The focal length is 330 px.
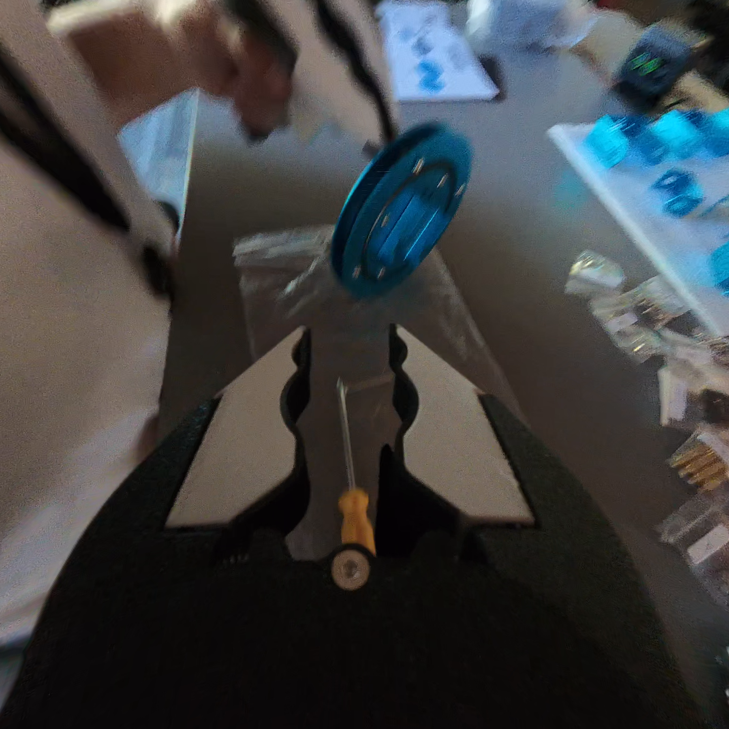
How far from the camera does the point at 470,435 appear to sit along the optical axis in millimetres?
81

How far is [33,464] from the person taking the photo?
13.9 cm

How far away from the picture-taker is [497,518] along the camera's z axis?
0.210 feet

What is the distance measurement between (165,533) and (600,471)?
25.7 centimetres

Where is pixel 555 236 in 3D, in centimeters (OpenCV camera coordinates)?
(18.8, -12.7, 32.7)

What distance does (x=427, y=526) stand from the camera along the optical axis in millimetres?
71

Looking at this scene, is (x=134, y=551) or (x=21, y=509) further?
(x=21, y=509)

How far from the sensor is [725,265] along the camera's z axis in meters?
0.305

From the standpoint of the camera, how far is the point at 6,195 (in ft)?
0.432

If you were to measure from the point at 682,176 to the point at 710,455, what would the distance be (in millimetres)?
305

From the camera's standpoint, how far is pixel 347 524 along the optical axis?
18.4cm

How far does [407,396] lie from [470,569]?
5.1 cm

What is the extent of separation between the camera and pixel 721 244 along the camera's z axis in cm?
33.9

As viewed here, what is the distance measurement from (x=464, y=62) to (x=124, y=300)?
57.1 cm

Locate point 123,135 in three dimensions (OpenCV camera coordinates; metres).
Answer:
(-1.128, -1.072, 1.478)

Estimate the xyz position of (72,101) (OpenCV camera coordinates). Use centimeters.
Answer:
(-15.7, -14.1, 16.8)

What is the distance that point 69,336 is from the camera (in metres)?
0.154

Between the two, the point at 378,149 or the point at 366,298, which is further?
the point at 366,298

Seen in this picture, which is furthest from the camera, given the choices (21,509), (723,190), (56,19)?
(723,190)

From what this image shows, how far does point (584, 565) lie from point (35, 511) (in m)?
0.209

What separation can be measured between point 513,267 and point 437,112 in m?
0.260

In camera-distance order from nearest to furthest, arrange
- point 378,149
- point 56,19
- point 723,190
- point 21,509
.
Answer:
point 21,509
point 378,149
point 56,19
point 723,190

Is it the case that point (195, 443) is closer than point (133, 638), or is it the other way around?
point (133, 638)
